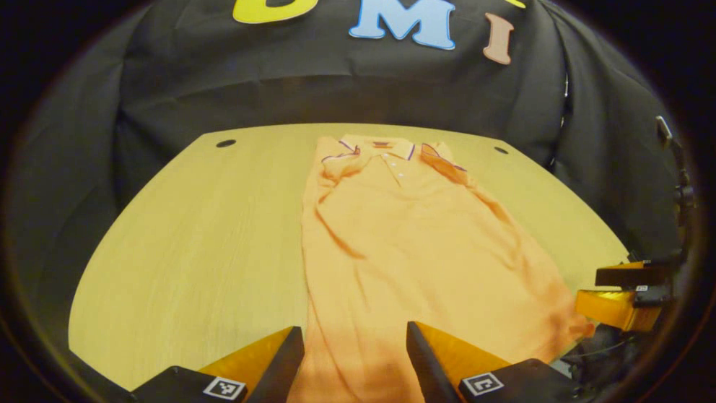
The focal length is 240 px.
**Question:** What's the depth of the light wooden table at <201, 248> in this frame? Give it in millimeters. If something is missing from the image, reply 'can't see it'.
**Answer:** 237 millimetres.

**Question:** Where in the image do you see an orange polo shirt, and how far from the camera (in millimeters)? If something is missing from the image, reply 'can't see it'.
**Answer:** <410, 263>, 247 millimetres

